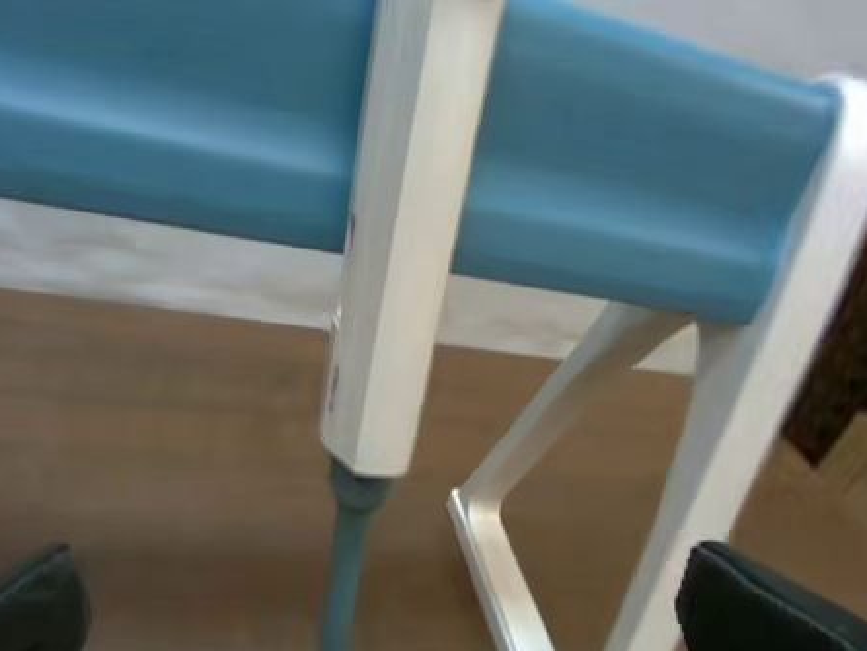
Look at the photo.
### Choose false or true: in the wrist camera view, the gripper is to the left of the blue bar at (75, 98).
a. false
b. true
a

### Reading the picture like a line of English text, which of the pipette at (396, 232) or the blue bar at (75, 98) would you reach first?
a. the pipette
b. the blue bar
b

